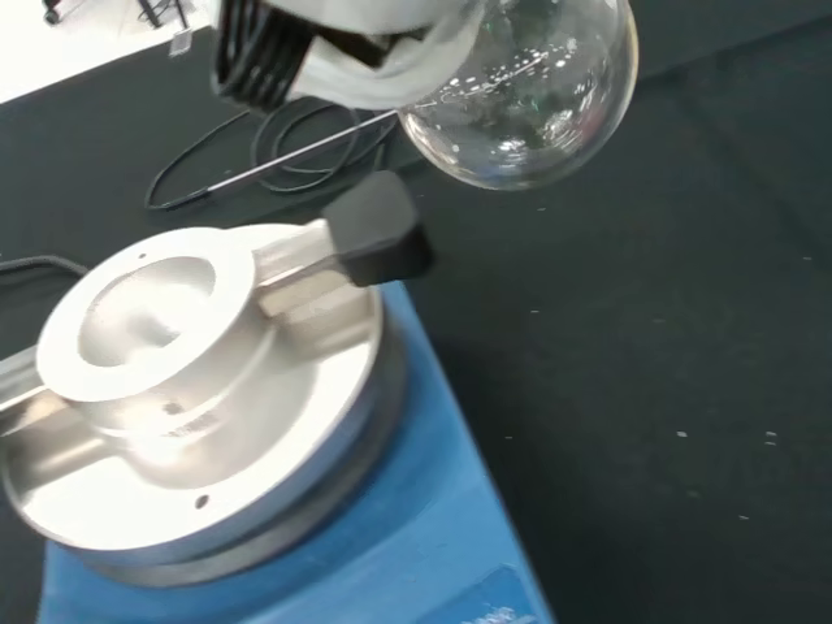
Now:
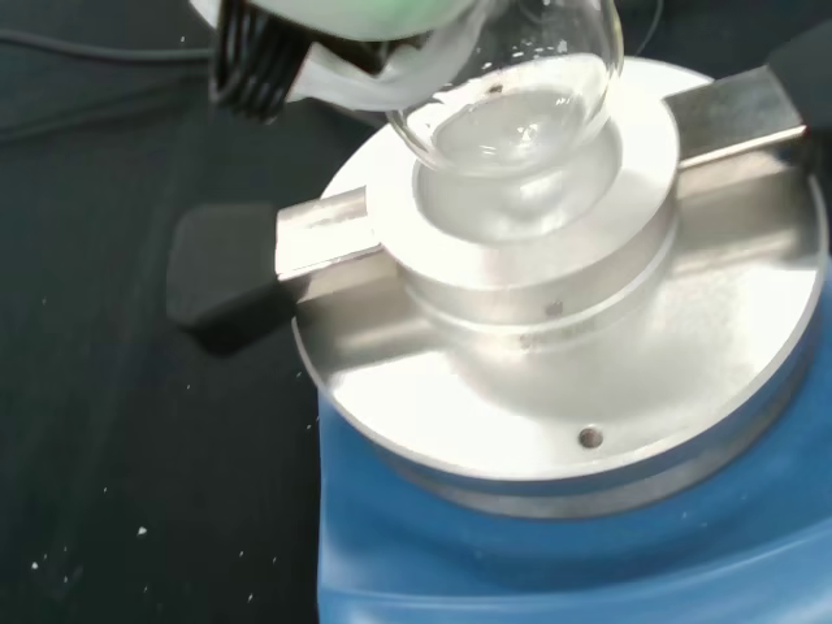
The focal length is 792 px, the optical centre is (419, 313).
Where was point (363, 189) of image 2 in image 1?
[47, 343]
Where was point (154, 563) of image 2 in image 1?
out of view
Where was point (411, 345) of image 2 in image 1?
[89, 459]
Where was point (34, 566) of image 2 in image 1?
out of view
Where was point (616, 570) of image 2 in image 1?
[250, 608]
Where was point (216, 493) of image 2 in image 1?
out of view
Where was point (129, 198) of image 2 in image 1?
out of view
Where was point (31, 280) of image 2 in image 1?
out of view
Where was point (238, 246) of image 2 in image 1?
out of view
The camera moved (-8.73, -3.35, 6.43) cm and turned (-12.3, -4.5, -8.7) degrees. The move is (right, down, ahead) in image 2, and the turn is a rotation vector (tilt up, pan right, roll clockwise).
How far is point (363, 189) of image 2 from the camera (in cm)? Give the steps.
Same point in image 1: (47, 343)
Lens distortion: small
Corrected for the turn = (47, 343) rotated by (12.3, 4.5, 8.7) degrees = (126, 122)
Shift in x = 126 − 363 = -237 px
Pixels from centre = 126 − 419 = -293 px
Depth = (focal length × move right − pixels from centre × move ahead) ÷ shift = (792 × (-8.73) − (-293) × 6.43) ÷ (-237) = (-6914.16 − (-1883.99)) ÷ (-237) = -5030.17 ÷ (-237) = 21.2 cm
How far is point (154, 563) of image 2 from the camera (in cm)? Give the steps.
Same point in image 1: out of view, so can't triangulate
Depth by eye ≈ 29.9 cm
